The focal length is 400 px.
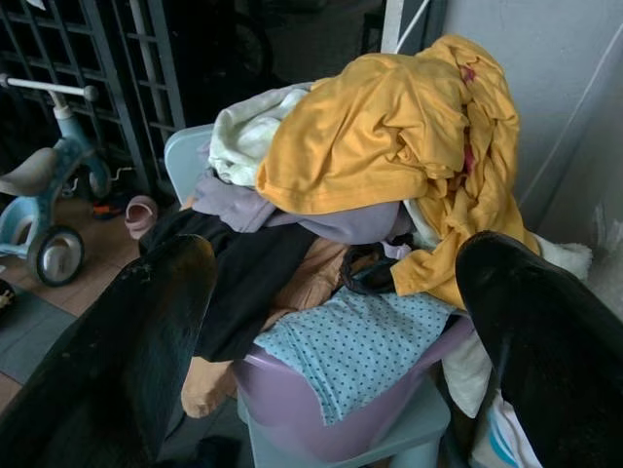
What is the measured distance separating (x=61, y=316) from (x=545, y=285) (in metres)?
1.231

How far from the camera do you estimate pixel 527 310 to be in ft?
0.238

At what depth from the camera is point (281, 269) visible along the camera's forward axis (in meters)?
0.346

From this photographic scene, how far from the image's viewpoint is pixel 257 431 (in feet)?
1.854

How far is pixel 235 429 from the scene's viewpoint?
868mm

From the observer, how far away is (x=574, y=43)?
2.506 feet

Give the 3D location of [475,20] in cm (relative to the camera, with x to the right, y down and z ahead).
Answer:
(32.2, -42.2, 80.0)

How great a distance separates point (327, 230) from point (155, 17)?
0.970 metres

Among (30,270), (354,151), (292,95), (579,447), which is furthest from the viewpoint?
(30,270)

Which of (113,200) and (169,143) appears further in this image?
(113,200)

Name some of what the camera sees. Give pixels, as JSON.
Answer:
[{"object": "purple laundry basket", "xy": [290, 408]}]

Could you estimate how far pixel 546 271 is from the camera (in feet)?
0.250

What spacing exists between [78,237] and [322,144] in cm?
104.8

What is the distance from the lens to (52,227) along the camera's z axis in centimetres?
107.2

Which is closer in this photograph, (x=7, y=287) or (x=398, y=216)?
(x=398, y=216)

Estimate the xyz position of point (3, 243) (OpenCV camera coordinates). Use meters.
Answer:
(-0.875, 0.037, 1.104)

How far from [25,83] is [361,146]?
48.71 inches

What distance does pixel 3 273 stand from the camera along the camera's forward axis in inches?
45.02
